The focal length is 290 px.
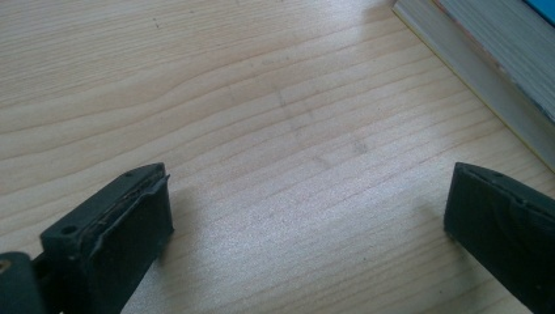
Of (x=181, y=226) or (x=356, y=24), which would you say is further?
(x=356, y=24)

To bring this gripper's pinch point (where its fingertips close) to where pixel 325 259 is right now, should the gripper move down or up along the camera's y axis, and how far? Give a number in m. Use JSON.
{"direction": "down", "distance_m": 0.026}

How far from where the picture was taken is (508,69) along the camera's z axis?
103 millimetres

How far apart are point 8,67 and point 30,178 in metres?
0.06

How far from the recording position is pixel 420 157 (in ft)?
0.36

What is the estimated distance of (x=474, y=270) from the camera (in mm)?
91

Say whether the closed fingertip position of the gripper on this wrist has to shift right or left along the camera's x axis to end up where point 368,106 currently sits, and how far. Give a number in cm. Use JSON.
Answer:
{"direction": "right", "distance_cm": 2.8}

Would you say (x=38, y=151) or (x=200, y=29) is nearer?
(x=38, y=151)

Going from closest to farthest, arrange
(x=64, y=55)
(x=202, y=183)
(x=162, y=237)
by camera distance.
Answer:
(x=162, y=237), (x=202, y=183), (x=64, y=55)

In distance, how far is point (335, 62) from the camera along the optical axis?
0.425 feet

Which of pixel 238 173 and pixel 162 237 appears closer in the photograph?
pixel 162 237

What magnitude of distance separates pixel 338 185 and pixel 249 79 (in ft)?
0.20

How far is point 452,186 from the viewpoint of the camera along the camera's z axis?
0.08 meters

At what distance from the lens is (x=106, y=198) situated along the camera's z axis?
6.5 centimetres

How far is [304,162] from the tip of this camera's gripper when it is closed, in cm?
0.8

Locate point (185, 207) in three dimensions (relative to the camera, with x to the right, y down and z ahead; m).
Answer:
(-0.033, 0.018, 0.101)

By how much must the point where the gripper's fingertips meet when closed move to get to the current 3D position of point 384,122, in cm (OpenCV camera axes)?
(3.4, -2.2, 0.2)

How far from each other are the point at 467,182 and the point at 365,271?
41 millimetres

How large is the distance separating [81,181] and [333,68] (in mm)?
112

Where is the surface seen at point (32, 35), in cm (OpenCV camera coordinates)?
(-12.0, -5.9, 13.7)

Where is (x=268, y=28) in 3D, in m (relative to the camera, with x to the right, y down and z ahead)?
(-0.004, -0.064, 0.139)

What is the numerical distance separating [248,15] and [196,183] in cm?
9.2

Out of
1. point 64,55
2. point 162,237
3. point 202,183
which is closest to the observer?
point 162,237

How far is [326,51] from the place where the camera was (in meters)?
0.13

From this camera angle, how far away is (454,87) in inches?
4.86

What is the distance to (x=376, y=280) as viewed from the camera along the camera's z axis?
0.09 metres

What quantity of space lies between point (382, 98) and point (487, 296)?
79 mm
